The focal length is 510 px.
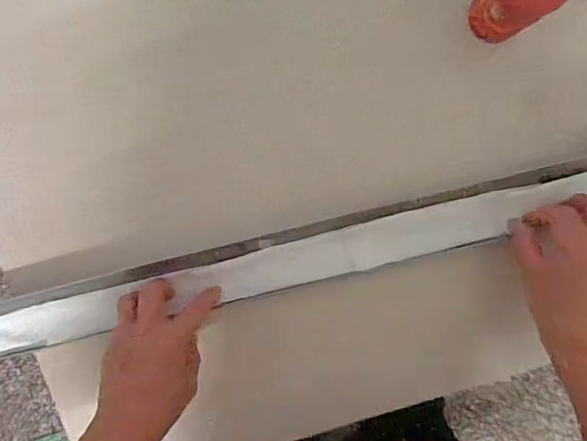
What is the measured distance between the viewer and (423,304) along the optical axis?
50.7cm

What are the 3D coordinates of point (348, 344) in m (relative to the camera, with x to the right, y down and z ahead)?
(0.053, 0.120, 0.504)

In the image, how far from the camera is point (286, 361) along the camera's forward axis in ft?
1.629

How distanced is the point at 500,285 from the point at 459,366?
3.36 inches

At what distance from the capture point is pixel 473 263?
0.502 metres

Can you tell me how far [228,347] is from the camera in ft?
1.580

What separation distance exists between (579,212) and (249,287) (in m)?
0.288

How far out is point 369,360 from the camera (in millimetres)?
502

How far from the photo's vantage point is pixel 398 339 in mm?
504

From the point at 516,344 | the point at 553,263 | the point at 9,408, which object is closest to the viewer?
the point at 553,263

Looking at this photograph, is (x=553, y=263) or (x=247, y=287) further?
(x=247, y=287)

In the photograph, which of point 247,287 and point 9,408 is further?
point 9,408

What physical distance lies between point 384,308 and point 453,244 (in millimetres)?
90

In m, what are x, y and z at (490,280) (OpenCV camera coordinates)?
(0.185, 0.057, 0.498)

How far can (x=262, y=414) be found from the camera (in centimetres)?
48.0

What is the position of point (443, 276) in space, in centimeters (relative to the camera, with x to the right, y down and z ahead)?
(14.3, 5.4, 50.6)

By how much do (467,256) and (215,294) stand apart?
0.797ft

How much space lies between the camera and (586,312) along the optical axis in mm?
414

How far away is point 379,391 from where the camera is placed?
19.55 inches

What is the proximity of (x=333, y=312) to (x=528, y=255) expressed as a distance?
0.179 metres

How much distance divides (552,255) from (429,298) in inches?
4.59

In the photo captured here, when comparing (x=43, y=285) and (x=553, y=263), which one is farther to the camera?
(x=43, y=285)

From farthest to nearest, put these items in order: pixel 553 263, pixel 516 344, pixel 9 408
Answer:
pixel 9 408 → pixel 516 344 → pixel 553 263
